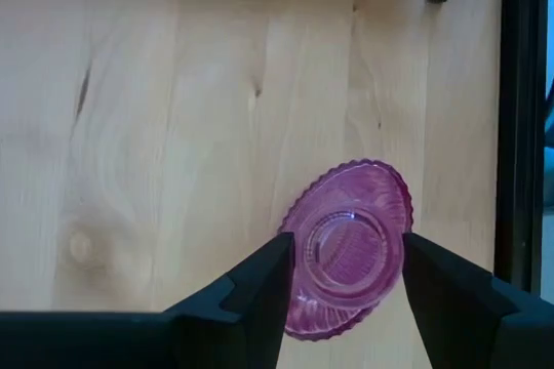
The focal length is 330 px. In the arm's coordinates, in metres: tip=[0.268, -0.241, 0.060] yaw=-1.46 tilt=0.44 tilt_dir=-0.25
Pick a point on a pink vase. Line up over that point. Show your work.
Pink vase: at (345, 251)
Spot straight below the gripper: (344, 245)
Offset right in the picture: about 0.000 m
Offset up in the picture: about -0.002 m
Picture right, in the arm's axes = (cos(yaw), sin(yaw)) = (cos(-1.46), sin(-1.46)) = (0.111, -0.994)
Picture up, in the arm's axes = (-sin(yaw), cos(yaw)) = (0.994, 0.111)
Move = offset right * picture right + offset up * picture up = 0.000 * (0.111, -0.994) + (-0.002) * (0.994, 0.111) = (-0.002, 0.000) m
New position = tip + move = (0.268, -0.241) + (-0.002, 0.000) = (0.266, -0.241) m
Distance to move = sqrt((-0.002)^2 + 0.000^2) = 0.002 m
Lined up before the move (within 0.02 m)? 0.002 < 0.02, so yes
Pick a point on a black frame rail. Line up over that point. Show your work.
Black frame rail: at (518, 144)
Spot straight below the gripper: (344, 245)
Offset right in the picture: about 0.120 m
Offset up in the picture: about 0.050 m
Picture right, in the arm's axes = (cos(yaw), sin(yaw)) = (cos(-1.46), sin(-1.46)) = (0.111, -0.994)
Picture up, in the arm's axes = (-sin(yaw), cos(yaw)) = (0.994, 0.111)
Move = offset right * picture right + offset up * picture up = 0.120 * (0.111, -0.994) + 0.050 * (0.994, 0.111) = (0.063, -0.114) m
New position = tip + move = (0.268, -0.241) + (0.063, -0.114) = (0.331, -0.355) m
Distance to move = sqrt(0.063^2 + (-0.114)^2) = 0.130 m
Lined up before the move (within 0.02 m)? 0.130 >= 0.02, so no
